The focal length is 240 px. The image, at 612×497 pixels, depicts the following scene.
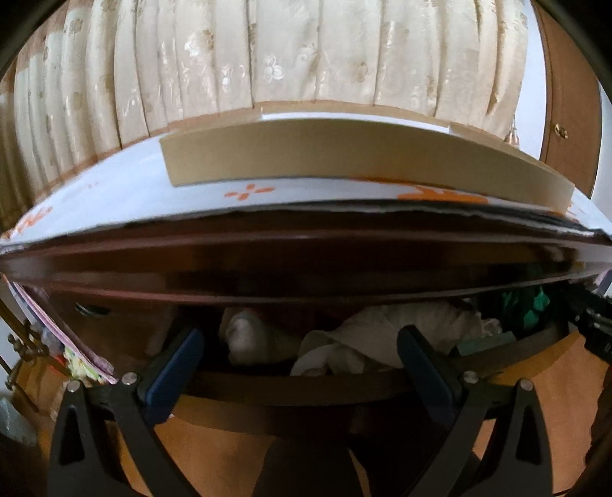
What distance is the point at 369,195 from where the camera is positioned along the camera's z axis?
3.53 inches

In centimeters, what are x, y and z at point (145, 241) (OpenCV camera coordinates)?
(-7.0, -0.9, 8.9)

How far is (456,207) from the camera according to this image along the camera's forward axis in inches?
3.50

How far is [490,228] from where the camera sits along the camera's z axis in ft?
0.285

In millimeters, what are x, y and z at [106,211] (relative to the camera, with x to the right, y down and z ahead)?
(-120, -31, 106)

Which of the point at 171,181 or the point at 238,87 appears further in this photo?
the point at 238,87

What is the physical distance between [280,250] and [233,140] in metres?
0.066

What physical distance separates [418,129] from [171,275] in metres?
0.149

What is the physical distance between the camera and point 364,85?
478 millimetres

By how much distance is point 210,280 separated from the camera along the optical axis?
113mm

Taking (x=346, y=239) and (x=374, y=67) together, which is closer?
(x=346, y=239)

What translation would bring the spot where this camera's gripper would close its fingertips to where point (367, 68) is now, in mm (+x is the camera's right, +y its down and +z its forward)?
(177, -543, 312)

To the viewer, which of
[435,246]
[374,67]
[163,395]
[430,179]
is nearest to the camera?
[163,395]

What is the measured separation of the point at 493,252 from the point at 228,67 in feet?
2.195

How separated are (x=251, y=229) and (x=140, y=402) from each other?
7.6 cm

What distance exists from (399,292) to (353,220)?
0.053m

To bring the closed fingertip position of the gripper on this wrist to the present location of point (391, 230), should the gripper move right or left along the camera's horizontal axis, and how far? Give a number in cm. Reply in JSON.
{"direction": "right", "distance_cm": 3.6}

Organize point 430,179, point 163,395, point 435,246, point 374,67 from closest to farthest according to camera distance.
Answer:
1. point 163,395
2. point 435,246
3. point 430,179
4. point 374,67

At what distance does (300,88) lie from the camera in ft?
1.612

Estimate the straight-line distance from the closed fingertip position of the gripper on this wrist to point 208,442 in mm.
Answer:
699

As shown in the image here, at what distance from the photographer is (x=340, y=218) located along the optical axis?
9.0 cm

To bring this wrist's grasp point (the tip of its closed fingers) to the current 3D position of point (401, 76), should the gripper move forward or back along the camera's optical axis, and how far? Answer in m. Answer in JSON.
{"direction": "forward", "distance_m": 0.308}

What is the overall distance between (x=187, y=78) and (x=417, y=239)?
2.279 feet

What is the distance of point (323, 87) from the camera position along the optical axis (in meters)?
0.486

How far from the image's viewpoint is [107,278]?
116 millimetres

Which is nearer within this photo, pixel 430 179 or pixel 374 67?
pixel 430 179

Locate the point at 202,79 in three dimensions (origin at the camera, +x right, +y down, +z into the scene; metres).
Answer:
(-0.260, -0.488, 0.445)
